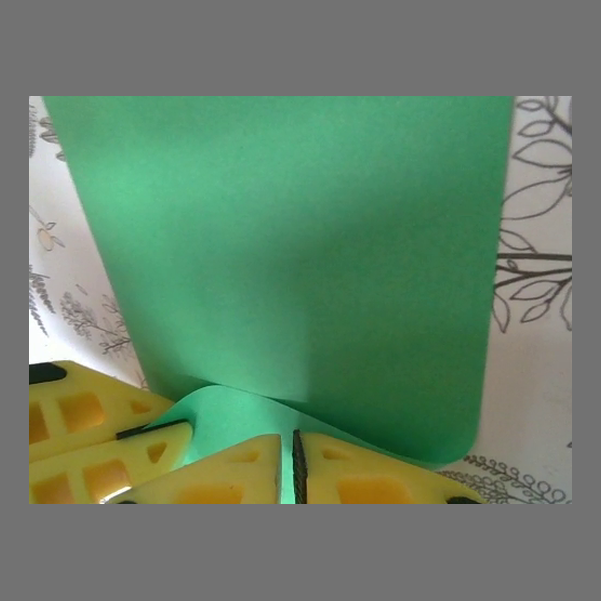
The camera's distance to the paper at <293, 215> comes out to 78 millimeters.
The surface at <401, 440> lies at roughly 85 millimeters from the camera.
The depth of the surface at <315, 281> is 81 millimeters.
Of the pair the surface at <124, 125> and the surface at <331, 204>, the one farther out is the surface at <124, 125>.
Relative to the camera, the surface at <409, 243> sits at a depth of 68 millimeters.
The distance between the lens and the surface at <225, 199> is 85 millimeters.
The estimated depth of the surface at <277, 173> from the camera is 76 millimeters.
